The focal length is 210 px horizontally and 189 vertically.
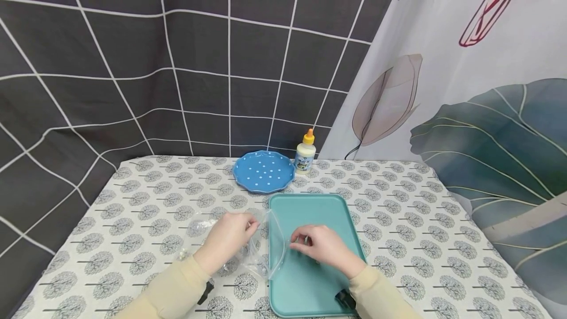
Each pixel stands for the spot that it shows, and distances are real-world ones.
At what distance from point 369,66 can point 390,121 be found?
203 millimetres

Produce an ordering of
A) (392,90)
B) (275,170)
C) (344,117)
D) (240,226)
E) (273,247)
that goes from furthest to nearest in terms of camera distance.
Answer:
(275,170), (344,117), (392,90), (273,247), (240,226)

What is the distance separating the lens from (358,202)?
0.608 m

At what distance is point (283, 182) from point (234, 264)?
0.278m

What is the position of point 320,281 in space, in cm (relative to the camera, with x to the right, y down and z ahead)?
(8.4, 28.5, 43.8)

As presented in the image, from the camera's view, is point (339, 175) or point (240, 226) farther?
point (339, 175)

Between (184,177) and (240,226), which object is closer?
(240,226)

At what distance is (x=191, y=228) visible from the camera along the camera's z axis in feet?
1.661

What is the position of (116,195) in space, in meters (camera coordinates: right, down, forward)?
(-0.436, 0.106, 0.554)

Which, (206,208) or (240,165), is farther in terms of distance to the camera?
(240,165)

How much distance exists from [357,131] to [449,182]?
0.357 meters

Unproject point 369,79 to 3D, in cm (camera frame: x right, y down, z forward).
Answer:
(22.8, -23.0, 53.4)

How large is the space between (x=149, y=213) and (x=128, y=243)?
0.083 metres

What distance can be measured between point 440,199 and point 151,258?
795 mm

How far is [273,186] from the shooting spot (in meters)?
0.627

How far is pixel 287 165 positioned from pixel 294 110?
7.88 inches

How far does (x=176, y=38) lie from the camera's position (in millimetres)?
429

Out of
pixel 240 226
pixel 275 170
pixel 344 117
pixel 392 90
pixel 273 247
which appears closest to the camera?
pixel 240 226

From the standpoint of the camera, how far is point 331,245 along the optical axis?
0.384 m

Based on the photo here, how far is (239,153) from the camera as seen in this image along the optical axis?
2.321 feet

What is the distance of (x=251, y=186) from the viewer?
61.5 centimetres

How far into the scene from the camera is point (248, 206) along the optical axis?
22.34 inches

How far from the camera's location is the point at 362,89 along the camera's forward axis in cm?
55.3
